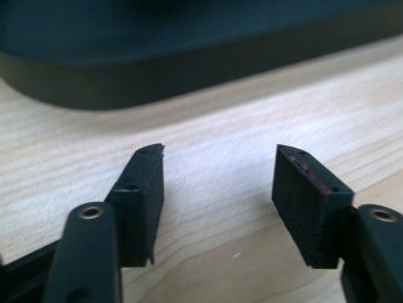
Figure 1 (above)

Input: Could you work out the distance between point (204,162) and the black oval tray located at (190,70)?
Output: Straight line: 41 millimeters.
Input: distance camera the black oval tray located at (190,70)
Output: Looks like 120 millimeters.
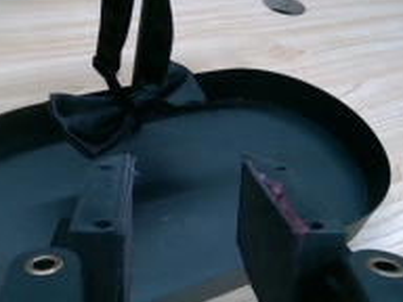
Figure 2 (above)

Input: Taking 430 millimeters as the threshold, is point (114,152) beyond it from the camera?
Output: nope
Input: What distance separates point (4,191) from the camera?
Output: The depth is 268 millimeters.
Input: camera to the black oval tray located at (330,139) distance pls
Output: That's 371 millimeters.
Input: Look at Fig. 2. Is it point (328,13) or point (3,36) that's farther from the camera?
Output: Point (328,13) is the more distant one.
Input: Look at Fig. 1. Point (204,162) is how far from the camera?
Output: About 119 millimeters.
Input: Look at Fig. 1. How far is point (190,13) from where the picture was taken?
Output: Looks like 165 millimeters.
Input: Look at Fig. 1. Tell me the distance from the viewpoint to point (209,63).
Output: Close to 122 millimeters.
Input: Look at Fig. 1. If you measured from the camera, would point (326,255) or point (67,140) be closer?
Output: Closer: point (326,255)
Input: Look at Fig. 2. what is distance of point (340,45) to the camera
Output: It's 497 millimeters away.
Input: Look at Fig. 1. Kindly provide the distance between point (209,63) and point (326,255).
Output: approx 88 millimeters
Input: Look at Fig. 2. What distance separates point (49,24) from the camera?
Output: Its depth is about 421 millimeters.
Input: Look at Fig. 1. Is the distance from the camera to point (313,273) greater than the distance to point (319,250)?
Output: yep
